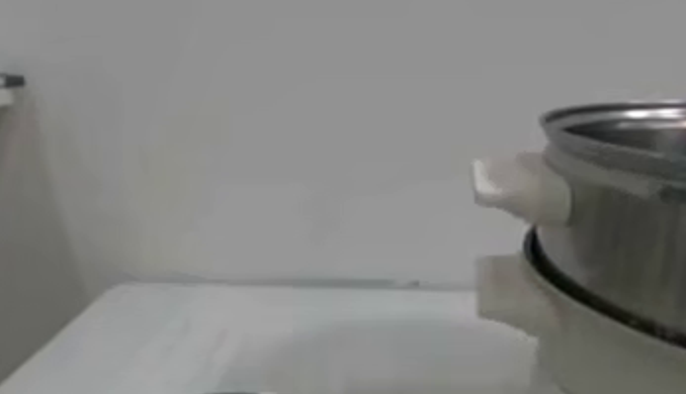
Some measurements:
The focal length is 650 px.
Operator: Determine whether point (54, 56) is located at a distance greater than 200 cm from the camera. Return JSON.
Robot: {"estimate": false}
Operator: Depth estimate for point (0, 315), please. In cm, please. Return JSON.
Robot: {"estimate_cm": 75.8}
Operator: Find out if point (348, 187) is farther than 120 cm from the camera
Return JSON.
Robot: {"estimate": false}
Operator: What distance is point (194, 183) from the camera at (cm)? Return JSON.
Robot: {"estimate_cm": 70.4}
